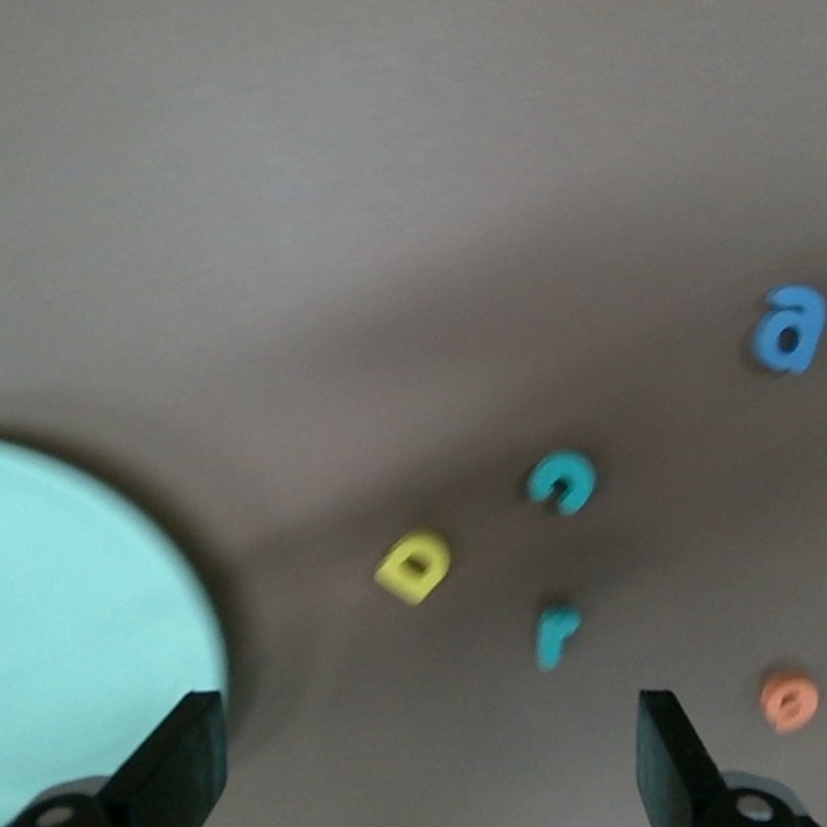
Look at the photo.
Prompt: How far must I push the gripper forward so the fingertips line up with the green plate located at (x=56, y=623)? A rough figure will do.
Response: 0.12 meters

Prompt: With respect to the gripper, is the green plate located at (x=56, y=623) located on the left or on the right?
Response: left

